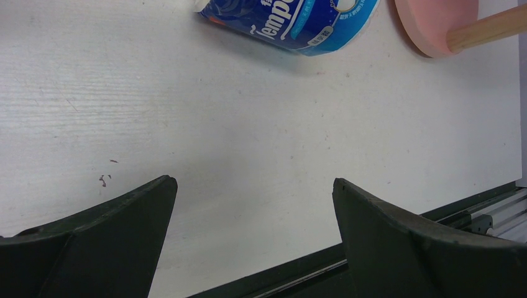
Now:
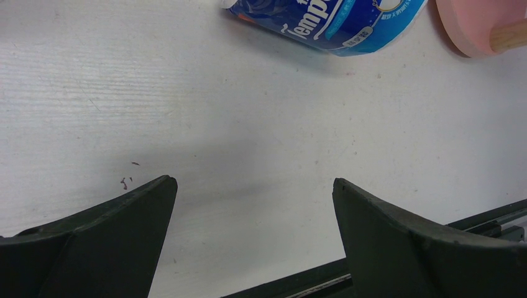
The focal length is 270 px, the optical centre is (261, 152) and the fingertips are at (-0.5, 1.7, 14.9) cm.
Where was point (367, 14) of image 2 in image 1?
[326, 14]
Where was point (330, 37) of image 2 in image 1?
[295, 37]
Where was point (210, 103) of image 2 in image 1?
[186, 102]
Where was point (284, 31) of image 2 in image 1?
[253, 32]
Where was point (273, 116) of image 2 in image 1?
[248, 114]
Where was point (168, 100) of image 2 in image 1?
[144, 100]
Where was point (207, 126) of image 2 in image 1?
[184, 124]
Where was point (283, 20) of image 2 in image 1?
[250, 21]
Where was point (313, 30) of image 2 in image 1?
[279, 30]
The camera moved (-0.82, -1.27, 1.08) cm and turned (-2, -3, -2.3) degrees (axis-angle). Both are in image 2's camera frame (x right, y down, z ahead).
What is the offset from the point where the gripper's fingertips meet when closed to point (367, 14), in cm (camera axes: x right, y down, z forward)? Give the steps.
In image 1: (326, 14)
Lens distortion: small
With the camera's turn undone = (326, 14) rotated by (2, 3, 2.3) degrees = (348, 3)
Parallax in x = 348 − 367 = -19 px
Pixels from centre = 348 − 261 = 87 px
Depth = (focal length × move right − pixels from centre × move ahead) ÷ parallax = (270 × (-0.82) − 87 × 1.08) ÷ (-19) = (-221.4 − 93.96) ÷ (-19) = -315.36 ÷ (-19) = 16.6 cm
Right of the camera = (x − centre x) × depth ÷ focal length = (367 − 261) × 16.6 ÷ 270 = 6.5 cm
Down from the camera = (y − centre y) × depth ÷ focal length = (14 − 152) × 16.6 ÷ 270 = -8.5 cm
From the fingertips = (right, down, depth) − fingertips = (6.5, -8.5, 16.6) − (-0.5, 1.7, 14.9) = (7.0, -10.2, 1.7) cm
Between the fingers? no
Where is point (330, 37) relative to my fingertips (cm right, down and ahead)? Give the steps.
In image 1: (295, 37)
Lens distortion: small
With the camera's turn undone = (295, 37) rotated by (2, 3, 2.3) degrees = (315, 26)
Parallax in x = 315 − 330 = -15 px
Pixels from centre = 315 − 261 = 54 px
Depth = (focal length × move right − pixels from centre × move ahead) ÷ parallax = (270 × (-0.82) − 54 × 1.08) ÷ (-15) = (-221.4 − 58.32) ÷ (-15) = -279.72 ÷ (-15) = 18.6 cm
Right of the camera = (x − centre x) × depth ÷ focal length = (330 − 261) × 18.6 ÷ 270 = 4.8 cm
Down from the camera = (y − centre y) × depth ÷ focal length = (37 − 152) × 18.6 ÷ 270 = -7.9 cm
From the fingertips = (right, down, depth) − fingertips = (4.8, -7.9, 18.6) − (-0.5, 1.7, 14.9) = (5.3, -9.6, 3.7) cm
Between the fingers? no
